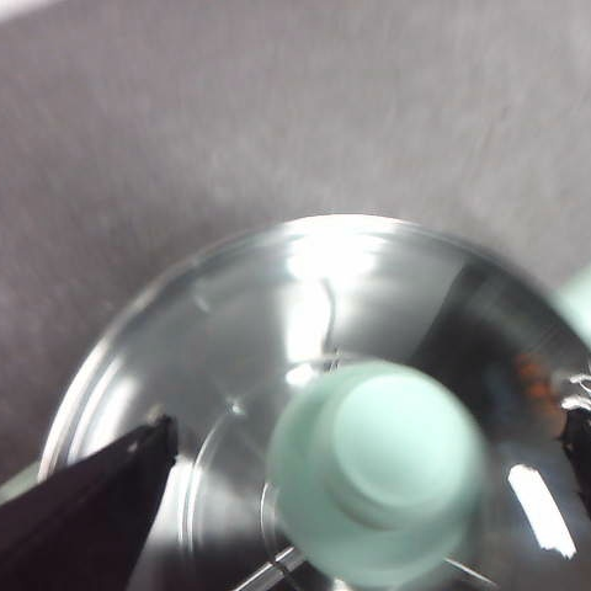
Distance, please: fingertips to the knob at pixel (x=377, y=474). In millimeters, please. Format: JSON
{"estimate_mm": 18}
